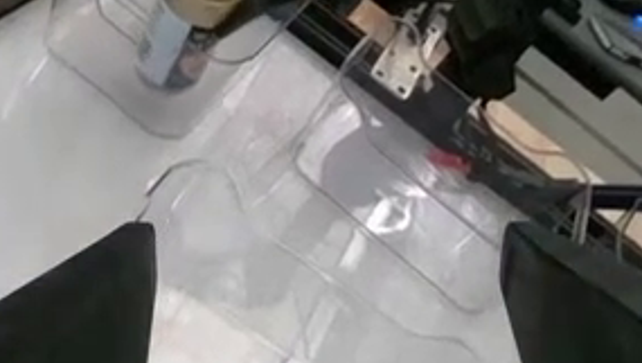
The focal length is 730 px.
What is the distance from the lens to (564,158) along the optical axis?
2.840 ft

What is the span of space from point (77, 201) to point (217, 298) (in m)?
0.12

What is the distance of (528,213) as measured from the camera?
0.81 m

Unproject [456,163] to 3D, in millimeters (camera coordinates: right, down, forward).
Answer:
(142, -21, 794)

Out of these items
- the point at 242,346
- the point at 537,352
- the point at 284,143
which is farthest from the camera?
the point at 284,143

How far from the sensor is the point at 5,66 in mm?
548

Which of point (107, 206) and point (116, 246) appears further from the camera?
point (107, 206)

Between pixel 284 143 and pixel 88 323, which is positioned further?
pixel 284 143

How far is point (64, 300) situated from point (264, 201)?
538 millimetres

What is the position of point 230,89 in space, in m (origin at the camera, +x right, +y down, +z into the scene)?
(-0.085, -0.087, 0.675)

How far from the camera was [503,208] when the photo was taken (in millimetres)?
794

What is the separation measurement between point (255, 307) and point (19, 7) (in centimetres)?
31.8

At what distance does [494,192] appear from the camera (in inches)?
31.57

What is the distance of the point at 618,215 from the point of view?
2.925ft

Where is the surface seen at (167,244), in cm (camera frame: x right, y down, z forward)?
(-11.4, 4.6, 53.7)

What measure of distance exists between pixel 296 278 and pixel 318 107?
0.677 ft

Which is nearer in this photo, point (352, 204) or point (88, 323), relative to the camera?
point (88, 323)

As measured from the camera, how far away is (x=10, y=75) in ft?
1.79

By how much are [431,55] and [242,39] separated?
0.36 metres

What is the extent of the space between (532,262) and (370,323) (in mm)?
511

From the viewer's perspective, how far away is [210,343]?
51.0 cm

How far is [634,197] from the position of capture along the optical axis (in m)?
0.78

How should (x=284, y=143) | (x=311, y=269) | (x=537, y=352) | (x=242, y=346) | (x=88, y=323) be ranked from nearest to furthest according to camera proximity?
(x=88, y=323) → (x=537, y=352) → (x=242, y=346) → (x=311, y=269) → (x=284, y=143)
